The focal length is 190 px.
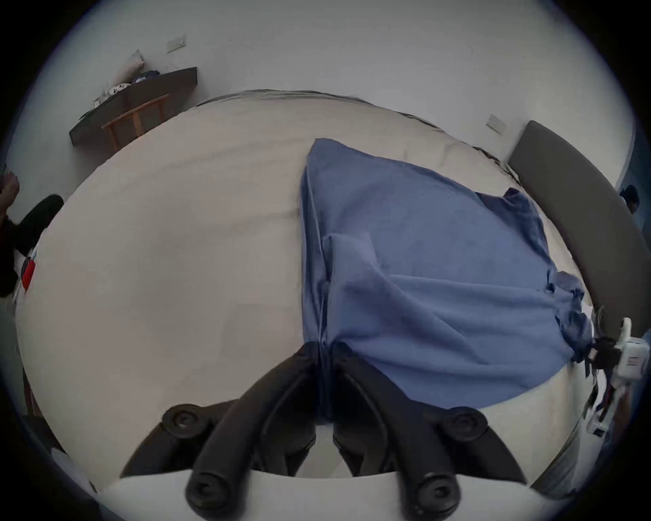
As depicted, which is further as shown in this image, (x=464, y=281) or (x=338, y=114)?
(x=338, y=114)

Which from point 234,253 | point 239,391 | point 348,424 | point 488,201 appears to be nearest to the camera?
point 348,424

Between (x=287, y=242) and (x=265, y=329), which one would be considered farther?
(x=287, y=242)

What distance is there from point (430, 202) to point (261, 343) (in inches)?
11.11

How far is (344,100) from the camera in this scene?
0.78 metres

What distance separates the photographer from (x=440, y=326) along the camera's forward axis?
135 millimetres

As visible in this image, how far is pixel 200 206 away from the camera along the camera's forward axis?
18.5 centimetres

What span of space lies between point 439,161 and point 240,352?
1.894 feet

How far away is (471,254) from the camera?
20.3cm

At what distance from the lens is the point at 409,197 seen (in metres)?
0.25

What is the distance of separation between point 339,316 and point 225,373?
8.9cm

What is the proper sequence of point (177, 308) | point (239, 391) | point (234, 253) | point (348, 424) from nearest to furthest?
point (348, 424)
point (239, 391)
point (177, 308)
point (234, 253)

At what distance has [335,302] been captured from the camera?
0.14m

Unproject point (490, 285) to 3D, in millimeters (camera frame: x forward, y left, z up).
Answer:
(170, -192, -29)

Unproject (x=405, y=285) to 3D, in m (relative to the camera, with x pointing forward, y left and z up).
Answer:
(0.160, -0.070, -0.021)

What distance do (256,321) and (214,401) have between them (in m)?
0.07

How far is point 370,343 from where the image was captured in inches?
5.01

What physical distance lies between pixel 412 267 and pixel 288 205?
145 mm

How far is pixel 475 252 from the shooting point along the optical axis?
0.682 ft

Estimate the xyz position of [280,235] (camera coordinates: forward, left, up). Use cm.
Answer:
(17.6, 4.3, 2.4)

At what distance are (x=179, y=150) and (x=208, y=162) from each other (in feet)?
0.44

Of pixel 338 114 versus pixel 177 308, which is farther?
pixel 338 114

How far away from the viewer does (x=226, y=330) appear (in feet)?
0.39
